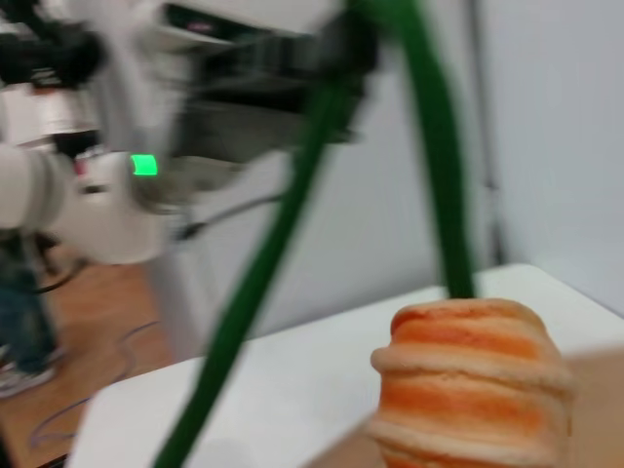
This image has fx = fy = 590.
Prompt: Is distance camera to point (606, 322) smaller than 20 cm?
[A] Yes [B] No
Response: B

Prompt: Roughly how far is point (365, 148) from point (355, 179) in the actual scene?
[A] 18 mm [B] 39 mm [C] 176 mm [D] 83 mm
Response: B

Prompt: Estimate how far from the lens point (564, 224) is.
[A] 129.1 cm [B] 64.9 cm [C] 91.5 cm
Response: B

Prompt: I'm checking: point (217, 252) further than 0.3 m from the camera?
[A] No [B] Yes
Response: B

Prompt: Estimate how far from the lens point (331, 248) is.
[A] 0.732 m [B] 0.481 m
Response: A

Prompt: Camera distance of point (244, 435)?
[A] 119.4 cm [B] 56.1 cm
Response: B

